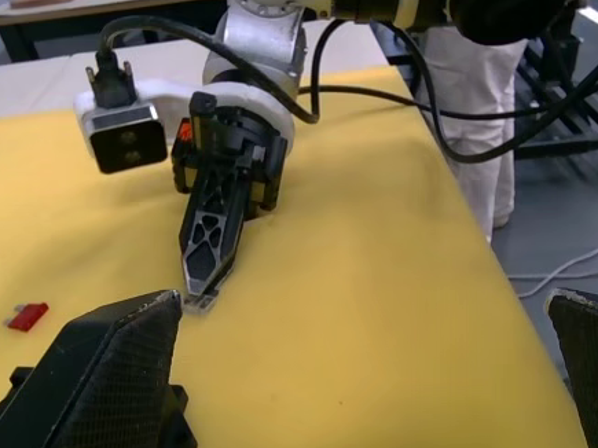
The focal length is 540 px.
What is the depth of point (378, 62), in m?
0.533
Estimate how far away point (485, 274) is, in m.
0.269
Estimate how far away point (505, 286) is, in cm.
26.0
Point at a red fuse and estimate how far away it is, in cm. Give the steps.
Position in the image: (29, 315)
Opposite edges: (12, 329), (37, 304)
Apparent size = √((37 − 12)² + (329 − 304)²) = 35 px
True size ≈ 1.8 cm
Distance = focal length × true size / apparent size = 540 × 1.8 / 35 = 27.8 cm
